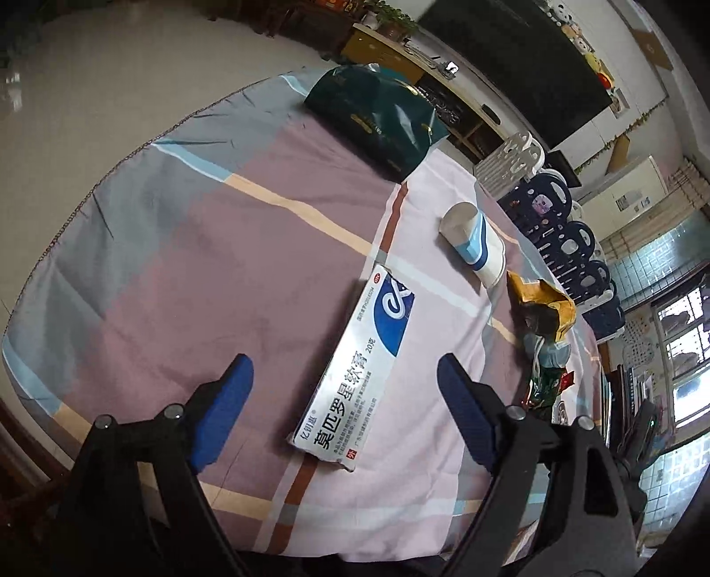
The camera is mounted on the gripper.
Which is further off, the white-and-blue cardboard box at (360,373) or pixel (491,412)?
The white-and-blue cardboard box at (360,373)
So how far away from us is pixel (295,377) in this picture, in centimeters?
15.5 centimeters
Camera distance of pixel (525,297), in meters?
0.310 meters
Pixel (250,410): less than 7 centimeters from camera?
No
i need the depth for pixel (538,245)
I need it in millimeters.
1380 millimeters
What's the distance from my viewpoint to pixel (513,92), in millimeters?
1571 millimeters
